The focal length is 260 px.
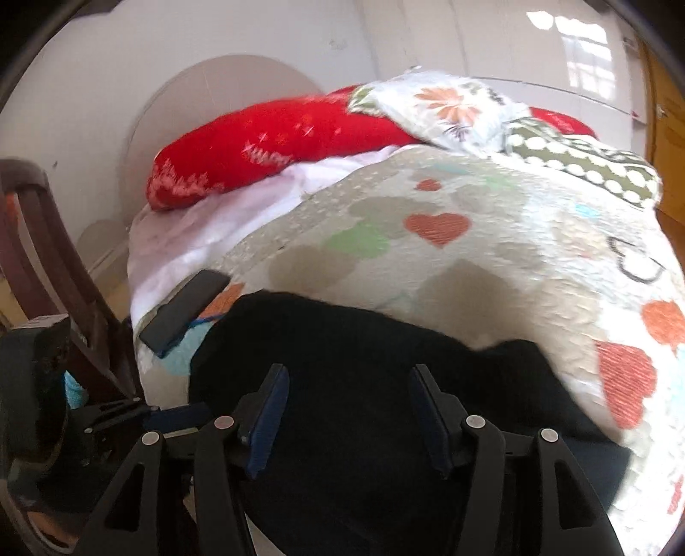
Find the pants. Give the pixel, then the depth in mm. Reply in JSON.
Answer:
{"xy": [364, 342], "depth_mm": 192}

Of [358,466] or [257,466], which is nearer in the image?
[257,466]

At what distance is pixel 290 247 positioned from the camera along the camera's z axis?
379mm

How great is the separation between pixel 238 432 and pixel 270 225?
16.93 inches

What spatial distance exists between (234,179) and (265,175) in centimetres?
9.6

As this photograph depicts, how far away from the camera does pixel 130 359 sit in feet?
1.439

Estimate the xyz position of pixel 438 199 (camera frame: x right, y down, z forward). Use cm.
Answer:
(14.9, -16.3, 37.7)

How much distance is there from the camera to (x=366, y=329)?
199 mm

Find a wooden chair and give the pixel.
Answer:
(52, 257)

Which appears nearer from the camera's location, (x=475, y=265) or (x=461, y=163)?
(x=475, y=265)

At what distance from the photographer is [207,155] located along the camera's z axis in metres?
0.616

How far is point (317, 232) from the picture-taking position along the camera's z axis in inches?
15.41

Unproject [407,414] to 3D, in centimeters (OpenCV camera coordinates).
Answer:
(4.0, 7.1, 15.6)

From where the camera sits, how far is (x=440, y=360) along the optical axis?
0.568 ft

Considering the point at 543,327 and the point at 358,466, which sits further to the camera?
the point at 543,327

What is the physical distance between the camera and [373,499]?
0.126 metres

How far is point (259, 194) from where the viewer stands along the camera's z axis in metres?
0.621

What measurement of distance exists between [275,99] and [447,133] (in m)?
1.380

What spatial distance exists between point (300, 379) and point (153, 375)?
22.6 centimetres
